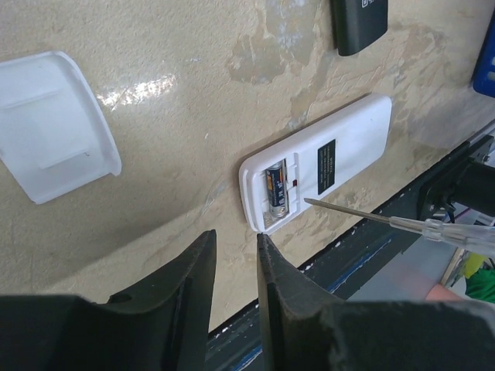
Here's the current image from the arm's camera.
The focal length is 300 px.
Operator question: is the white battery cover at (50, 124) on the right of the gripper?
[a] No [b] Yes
a
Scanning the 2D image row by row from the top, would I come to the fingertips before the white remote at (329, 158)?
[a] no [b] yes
a
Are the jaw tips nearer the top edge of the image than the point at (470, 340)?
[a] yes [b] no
a
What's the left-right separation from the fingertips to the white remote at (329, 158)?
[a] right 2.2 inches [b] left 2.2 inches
a
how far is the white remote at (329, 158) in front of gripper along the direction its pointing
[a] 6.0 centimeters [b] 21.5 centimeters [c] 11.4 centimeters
a
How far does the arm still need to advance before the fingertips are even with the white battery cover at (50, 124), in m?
0.007 meters
